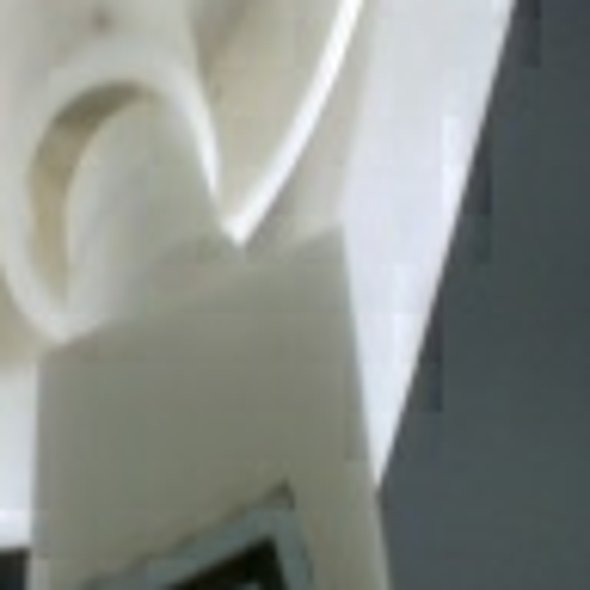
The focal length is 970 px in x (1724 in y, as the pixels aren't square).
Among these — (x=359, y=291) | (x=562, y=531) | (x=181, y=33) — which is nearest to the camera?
(x=181, y=33)

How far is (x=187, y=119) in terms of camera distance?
4.87 inches

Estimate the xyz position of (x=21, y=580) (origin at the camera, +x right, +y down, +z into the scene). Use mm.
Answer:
(-60, 35, 205)

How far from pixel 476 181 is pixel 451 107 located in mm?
53

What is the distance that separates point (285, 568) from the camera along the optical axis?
7.9 cm

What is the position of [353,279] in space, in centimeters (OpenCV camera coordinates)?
(0.9, -0.1, 15.4)

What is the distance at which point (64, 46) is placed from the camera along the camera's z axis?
121 millimetres

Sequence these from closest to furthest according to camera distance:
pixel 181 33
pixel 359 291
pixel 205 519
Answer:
pixel 205 519 < pixel 181 33 < pixel 359 291

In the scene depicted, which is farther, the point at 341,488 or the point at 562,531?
the point at 562,531

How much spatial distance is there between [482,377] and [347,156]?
8.4 cm

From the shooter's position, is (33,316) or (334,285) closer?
(334,285)

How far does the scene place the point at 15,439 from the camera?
0.489 ft

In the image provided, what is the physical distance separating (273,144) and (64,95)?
3.2 centimetres

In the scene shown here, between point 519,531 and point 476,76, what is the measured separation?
4.69 inches

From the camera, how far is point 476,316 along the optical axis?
0.212 meters

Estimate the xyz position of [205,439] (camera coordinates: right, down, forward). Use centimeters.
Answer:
(-0.8, 0.7, 8.4)

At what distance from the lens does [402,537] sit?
236mm

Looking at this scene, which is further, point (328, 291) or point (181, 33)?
point (181, 33)

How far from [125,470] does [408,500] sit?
0.509ft

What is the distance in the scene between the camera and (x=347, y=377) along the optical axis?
0.087 m

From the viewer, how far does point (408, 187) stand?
0.149m

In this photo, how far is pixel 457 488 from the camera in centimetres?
23.4

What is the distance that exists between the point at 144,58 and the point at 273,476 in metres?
0.049
